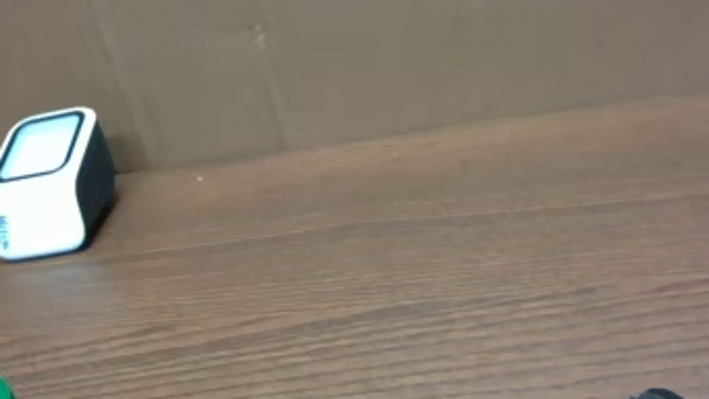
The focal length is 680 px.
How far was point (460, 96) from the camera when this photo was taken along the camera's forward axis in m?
0.612

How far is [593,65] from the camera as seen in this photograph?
0.585 meters

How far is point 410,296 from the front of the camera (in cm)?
41.9

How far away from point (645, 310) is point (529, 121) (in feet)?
0.869

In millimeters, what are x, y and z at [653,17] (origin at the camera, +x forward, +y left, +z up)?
(560, -242, 148)

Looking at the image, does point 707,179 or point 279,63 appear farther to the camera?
point 279,63

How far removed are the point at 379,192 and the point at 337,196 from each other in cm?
3.4

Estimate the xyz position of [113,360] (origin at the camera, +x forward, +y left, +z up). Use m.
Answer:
(0.416, 0.152, -0.101)

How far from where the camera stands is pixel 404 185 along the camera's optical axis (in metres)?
0.542

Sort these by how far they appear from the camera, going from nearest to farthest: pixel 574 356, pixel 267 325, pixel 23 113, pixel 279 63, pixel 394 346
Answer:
1. pixel 574 356
2. pixel 394 346
3. pixel 267 325
4. pixel 279 63
5. pixel 23 113

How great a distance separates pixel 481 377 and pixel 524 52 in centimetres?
33.0

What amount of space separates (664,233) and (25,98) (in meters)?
0.586

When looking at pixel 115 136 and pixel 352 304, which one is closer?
pixel 352 304

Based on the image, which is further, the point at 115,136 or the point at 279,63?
the point at 115,136

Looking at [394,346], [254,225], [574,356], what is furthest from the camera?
[254,225]

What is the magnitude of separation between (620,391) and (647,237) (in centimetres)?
13.1

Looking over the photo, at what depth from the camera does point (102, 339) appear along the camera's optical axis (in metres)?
0.438

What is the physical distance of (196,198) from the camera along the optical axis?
1.960 feet

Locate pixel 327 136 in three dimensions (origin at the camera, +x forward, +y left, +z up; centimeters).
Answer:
(64.4, 2.7, 6.1)

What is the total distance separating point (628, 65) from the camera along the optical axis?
1.909 ft

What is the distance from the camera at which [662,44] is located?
0.571 meters

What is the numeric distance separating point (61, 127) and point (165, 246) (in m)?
0.162

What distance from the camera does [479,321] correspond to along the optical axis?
0.387 metres
